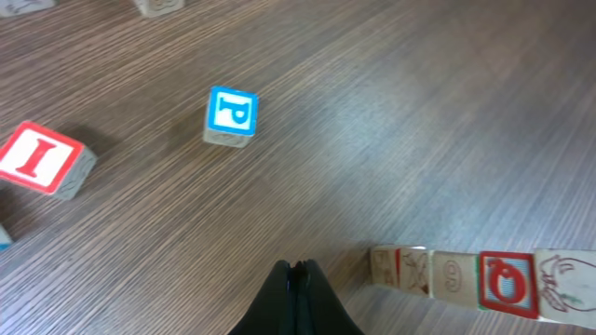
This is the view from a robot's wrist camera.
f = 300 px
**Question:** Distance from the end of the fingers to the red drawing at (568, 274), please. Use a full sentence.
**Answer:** The distance from the fingertips to the red drawing at (568, 274) is 12 cm.

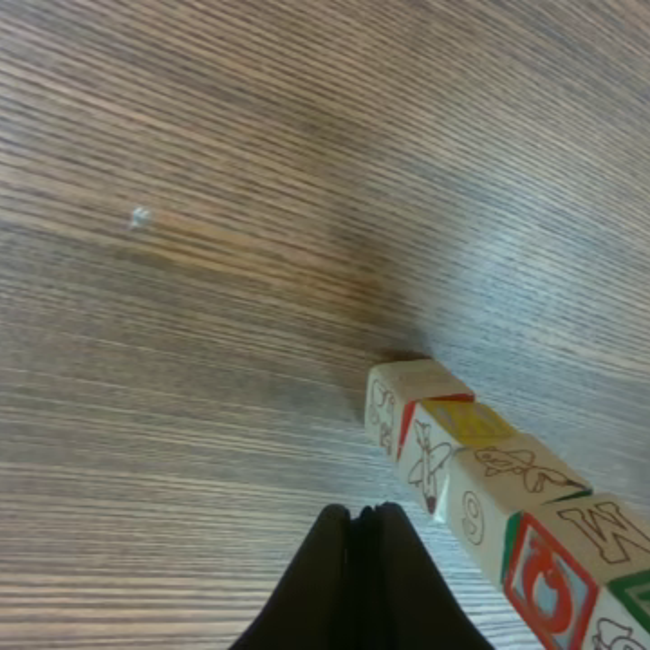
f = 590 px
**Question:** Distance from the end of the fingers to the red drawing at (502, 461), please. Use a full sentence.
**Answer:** The distance from the fingertips to the red drawing at (502, 461) is 9 cm.

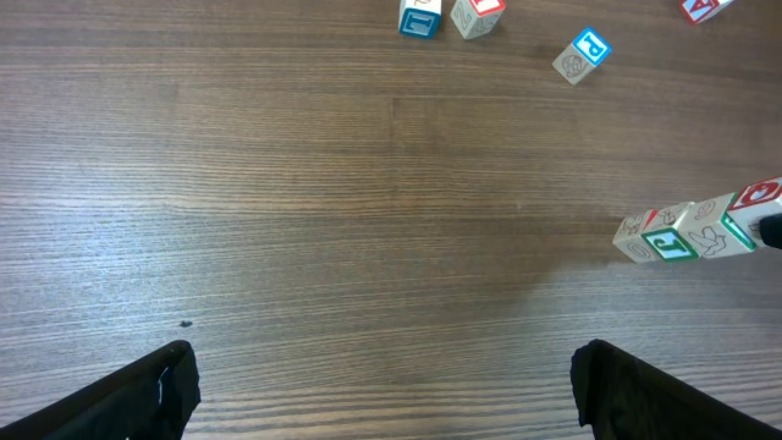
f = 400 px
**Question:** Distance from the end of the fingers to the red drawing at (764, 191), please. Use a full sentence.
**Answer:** The distance from the fingertips to the red drawing at (764, 191) is 27 cm.

